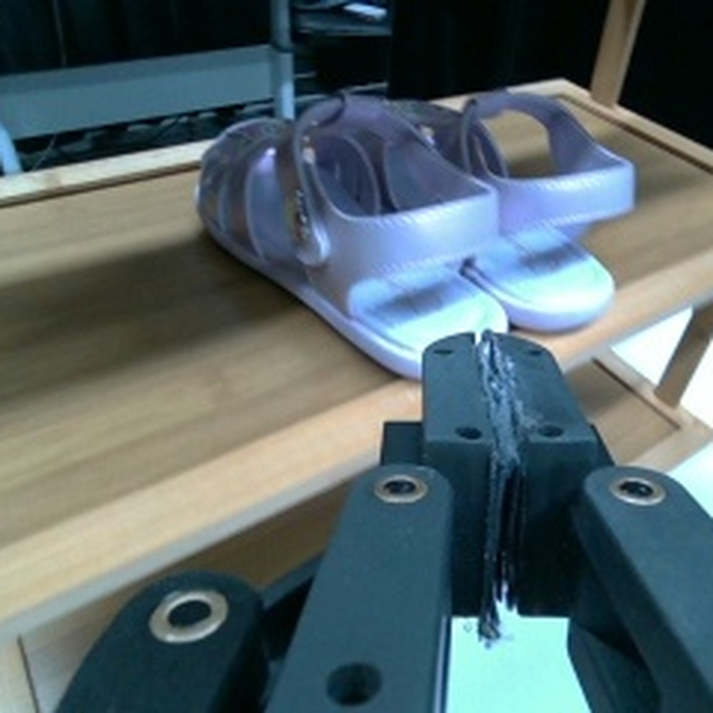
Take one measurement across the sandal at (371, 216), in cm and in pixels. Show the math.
Actual span ≈ 7.3 cm
Edges: (309, 303), (426, 143)
Apparent span = √((426 - 309)² + (303 - 143)²) = 198 px
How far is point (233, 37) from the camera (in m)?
2.01
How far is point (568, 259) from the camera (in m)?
0.26
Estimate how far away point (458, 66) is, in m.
1.42
